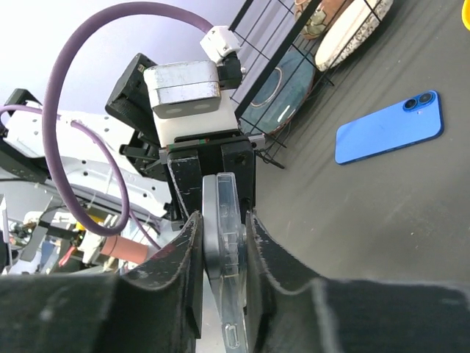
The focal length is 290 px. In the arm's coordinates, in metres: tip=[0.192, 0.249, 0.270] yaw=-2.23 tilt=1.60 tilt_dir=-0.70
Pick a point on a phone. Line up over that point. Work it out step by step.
Phone: at (412, 121)
Where the gripper would land: (433, 319)
Error right in the image ≈ 0.080 m (measured in the arm's xy plane; from this camera angle, the point appears left of the landing spot)
Error up in the image ≈ 0.217 m
Image right, in the arm's axes = (cos(yaw), sin(yaw)) = (cos(-2.23), sin(-2.23)) = (-0.612, -0.790)
Image up, in the arm's axes = (-sin(yaw), cos(yaw)) = (0.790, -0.612)
Move = error right × image right + error up × image up = 0.080 × (-0.612, -0.790) + 0.217 × (0.790, -0.612) = (0.122, -0.196) m
Goal = tip + move = (0.192, 0.249) + (0.122, -0.196) = (0.314, 0.053) m
Distance to move = √(0.122² + (-0.196)²) = 0.231 m
Lined up already (within 0.02 m)? 0.231 ≥ 0.02, so no
